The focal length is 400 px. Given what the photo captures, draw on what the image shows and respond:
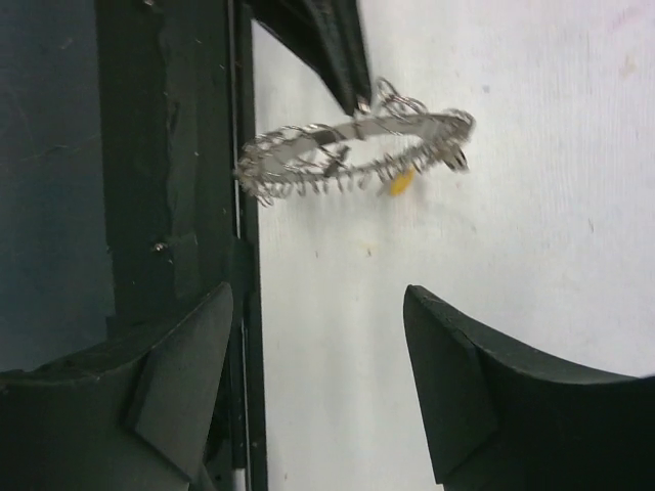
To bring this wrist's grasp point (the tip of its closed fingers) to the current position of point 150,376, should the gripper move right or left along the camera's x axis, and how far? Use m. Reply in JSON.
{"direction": "left", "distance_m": 0.032}

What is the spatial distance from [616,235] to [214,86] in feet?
1.332

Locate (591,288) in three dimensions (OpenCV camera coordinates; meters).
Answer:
(0.246, 0.042, 0.370)

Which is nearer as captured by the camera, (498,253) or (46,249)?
(498,253)

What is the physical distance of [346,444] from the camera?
0.394m

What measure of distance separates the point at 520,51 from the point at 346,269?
0.259 meters

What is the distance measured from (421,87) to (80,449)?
0.386 metres

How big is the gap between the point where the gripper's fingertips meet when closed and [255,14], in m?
0.138

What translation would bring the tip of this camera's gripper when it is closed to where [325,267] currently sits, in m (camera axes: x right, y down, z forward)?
(0.003, 0.004, 0.241)

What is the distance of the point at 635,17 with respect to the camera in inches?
14.16

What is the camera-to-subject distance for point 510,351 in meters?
0.085

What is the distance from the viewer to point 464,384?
8.7 cm

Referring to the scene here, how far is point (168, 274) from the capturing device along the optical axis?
1.324ft

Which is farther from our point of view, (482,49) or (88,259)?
(88,259)

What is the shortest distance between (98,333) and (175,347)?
1.263 feet

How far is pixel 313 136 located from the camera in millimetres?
191

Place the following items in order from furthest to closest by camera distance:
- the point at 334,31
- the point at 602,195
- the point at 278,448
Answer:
the point at 278,448
the point at 602,195
the point at 334,31

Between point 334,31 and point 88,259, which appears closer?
point 334,31

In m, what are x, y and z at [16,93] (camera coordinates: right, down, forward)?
(-0.319, -0.156, 0.412)

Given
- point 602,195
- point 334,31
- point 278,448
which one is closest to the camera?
point 334,31

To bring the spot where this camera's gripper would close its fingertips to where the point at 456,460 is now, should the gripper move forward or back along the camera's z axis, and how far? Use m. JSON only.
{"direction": "back", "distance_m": 0.058}

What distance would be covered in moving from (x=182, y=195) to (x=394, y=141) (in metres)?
0.214

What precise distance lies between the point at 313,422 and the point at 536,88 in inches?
15.06

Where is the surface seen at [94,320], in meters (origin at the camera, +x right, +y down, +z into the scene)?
(-0.239, 0.079, 0.413)

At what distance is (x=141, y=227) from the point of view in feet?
1.329

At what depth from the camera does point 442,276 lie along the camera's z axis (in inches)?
15.01

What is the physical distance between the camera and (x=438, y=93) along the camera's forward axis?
37.6 centimetres
